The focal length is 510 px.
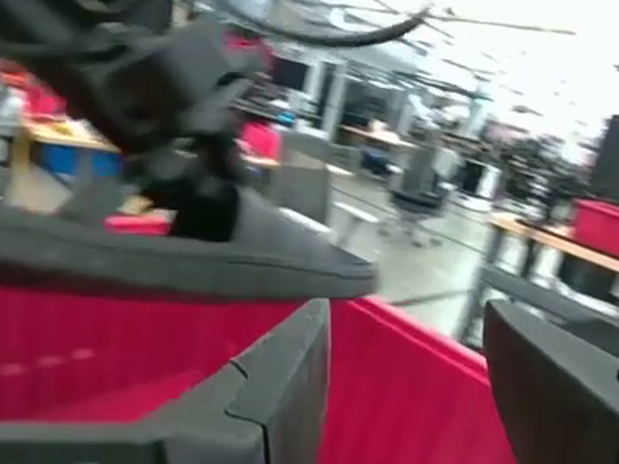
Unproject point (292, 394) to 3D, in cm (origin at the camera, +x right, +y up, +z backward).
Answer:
(-0.2, -2.2, -6.9)

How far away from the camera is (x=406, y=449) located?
1.477 ft

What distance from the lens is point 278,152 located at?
249.7cm

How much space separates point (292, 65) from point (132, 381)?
15.209ft

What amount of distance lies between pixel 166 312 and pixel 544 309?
89.87 inches

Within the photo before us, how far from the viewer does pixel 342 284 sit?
1.128 feet

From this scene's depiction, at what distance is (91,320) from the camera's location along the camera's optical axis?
1.742ft

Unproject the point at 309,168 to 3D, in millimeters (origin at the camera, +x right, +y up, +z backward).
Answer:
(6, 325, -2612)

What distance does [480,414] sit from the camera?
1.314 ft

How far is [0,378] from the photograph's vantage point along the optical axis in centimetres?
48.9

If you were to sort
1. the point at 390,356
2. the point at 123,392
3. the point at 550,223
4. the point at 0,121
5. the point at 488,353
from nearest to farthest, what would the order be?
the point at 488,353
the point at 390,356
the point at 123,392
the point at 0,121
the point at 550,223

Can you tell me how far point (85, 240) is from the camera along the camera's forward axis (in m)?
0.25

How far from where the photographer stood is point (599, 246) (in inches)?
87.91

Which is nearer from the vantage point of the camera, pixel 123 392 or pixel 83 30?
pixel 83 30

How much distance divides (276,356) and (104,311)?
19.95 inches

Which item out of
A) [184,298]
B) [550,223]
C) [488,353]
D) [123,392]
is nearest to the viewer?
[488,353]

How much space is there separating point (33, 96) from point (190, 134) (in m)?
2.17

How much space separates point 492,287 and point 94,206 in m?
2.56

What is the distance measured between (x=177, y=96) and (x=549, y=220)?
2.62m

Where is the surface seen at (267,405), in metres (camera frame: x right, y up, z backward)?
(-0.005, -0.021, -0.062)

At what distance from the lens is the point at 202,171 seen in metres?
0.32

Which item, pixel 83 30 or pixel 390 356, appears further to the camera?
pixel 390 356

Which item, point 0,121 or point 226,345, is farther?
point 0,121
